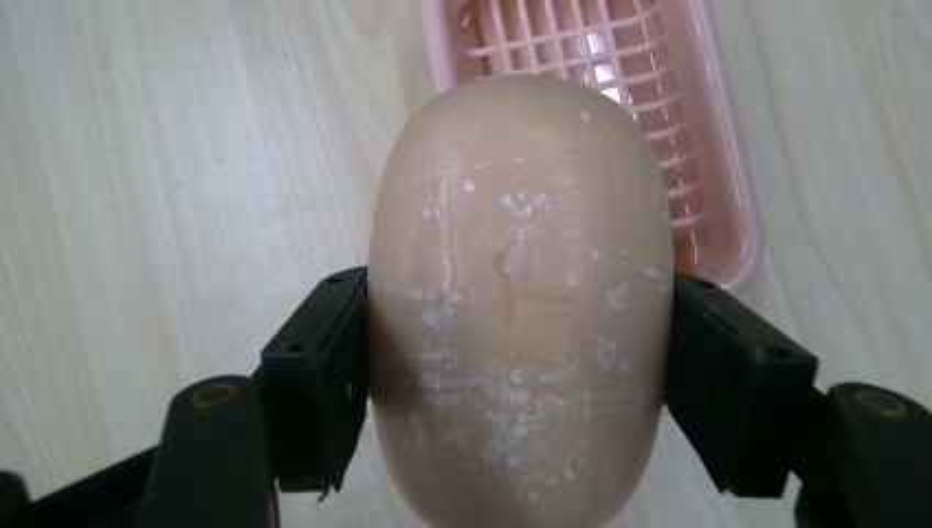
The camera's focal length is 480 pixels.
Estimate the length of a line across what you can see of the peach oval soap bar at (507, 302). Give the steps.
True size ≈ 4.9 cm
Opposite edges: (368, 302), (669, 302)
Apparent size = 669 - 368 = 301 px
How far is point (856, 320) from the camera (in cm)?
16.8
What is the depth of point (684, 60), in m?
0.14
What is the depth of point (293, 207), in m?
0.17
